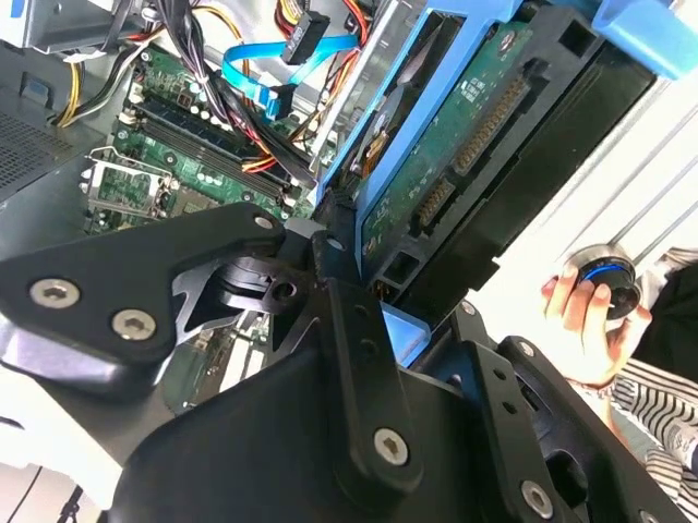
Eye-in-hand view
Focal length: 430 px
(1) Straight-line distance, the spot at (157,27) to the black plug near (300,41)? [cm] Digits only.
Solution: 18.5
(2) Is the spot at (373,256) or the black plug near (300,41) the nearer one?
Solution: spot at (373,256)
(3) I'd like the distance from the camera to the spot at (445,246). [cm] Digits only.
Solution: 10.6
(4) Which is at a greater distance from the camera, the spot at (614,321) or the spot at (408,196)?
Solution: spot at (614,321)
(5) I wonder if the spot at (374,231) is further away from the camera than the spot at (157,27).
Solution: nope
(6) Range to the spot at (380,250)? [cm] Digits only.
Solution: 11.8
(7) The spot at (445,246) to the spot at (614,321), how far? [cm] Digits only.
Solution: 43.5
